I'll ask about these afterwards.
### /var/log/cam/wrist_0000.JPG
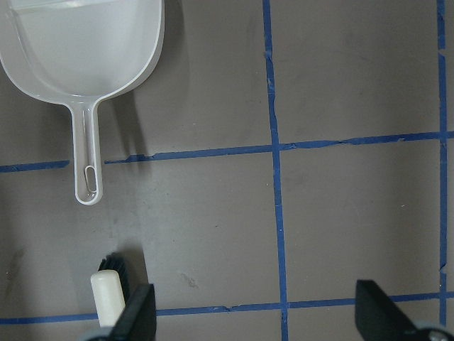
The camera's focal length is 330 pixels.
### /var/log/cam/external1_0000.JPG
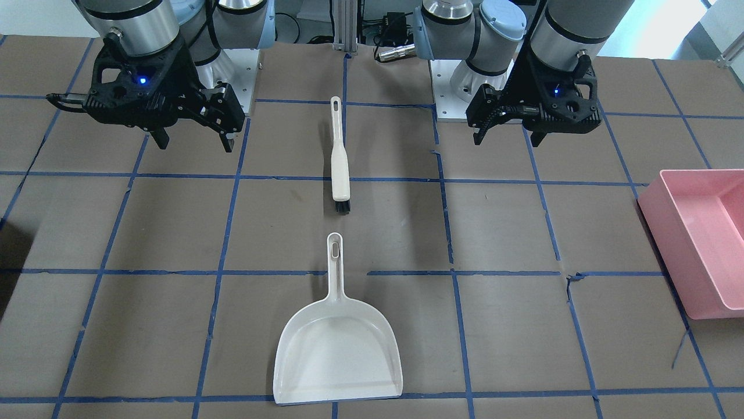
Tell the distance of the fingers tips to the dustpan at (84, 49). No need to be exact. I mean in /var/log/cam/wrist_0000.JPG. 437mm
